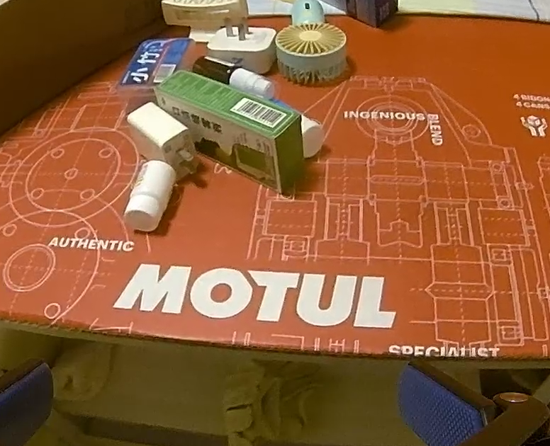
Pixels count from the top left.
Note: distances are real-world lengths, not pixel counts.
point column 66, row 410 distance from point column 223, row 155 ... 51.5 centimetres
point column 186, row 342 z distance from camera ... 31.3 centimetres
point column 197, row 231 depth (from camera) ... 36.3 centimetres
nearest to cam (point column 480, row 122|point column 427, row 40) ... point column 480, row 122
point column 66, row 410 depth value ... 69.5 centimetres
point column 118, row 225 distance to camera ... 37.2 centimetres
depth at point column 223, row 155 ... 39.1 centimetres
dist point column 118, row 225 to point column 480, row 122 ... 30.0 centimetres
